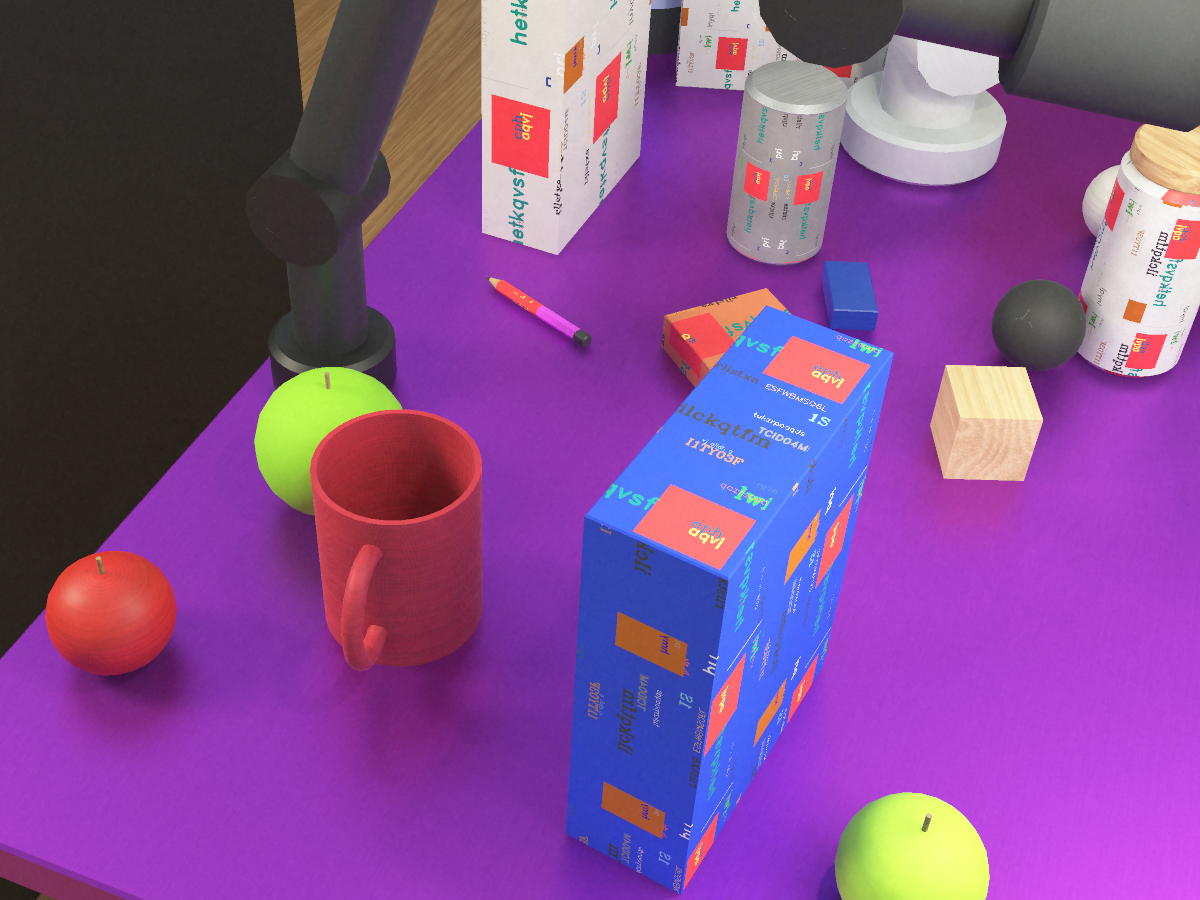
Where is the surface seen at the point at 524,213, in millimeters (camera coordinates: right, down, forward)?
(-50, -158, 1024)

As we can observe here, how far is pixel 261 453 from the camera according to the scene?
0.807 metres

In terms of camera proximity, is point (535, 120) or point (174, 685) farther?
point (535, 120)

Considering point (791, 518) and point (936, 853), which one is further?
point (936, 853)

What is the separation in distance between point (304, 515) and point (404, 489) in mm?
80

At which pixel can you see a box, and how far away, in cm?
(716,589), 54.7 cm

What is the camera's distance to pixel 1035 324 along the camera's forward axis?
0.928 meters

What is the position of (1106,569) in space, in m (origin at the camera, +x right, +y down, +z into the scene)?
(0.277, 0.065, 0.840)

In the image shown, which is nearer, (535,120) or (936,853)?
(936,853)

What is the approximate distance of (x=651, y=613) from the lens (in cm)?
57.4

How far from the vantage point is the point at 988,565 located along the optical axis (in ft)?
2.749

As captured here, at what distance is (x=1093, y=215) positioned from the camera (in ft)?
3.455

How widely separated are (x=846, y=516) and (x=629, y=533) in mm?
164

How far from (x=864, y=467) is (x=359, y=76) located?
12.34 inches

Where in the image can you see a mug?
(399, 556)

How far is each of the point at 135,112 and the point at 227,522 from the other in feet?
1.898

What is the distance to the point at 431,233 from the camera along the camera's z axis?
1.047m

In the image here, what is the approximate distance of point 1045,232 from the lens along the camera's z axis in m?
1.085

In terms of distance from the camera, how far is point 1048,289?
935 millimetres
